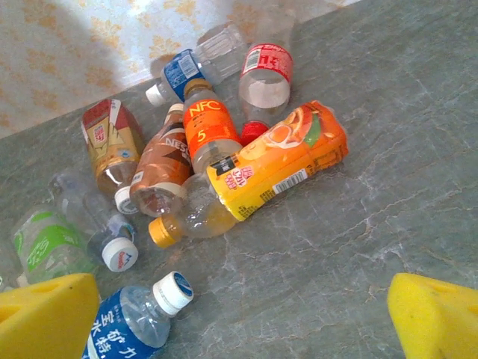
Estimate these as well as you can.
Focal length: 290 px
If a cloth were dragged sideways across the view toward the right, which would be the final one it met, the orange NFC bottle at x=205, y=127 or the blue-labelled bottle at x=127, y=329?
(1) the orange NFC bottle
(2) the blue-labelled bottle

1

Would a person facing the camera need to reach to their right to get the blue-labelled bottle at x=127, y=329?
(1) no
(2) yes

2

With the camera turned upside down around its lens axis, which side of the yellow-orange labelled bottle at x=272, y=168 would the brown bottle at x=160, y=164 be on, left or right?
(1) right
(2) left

1

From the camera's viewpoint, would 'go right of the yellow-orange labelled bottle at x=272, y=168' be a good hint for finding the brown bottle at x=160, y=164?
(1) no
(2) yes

1

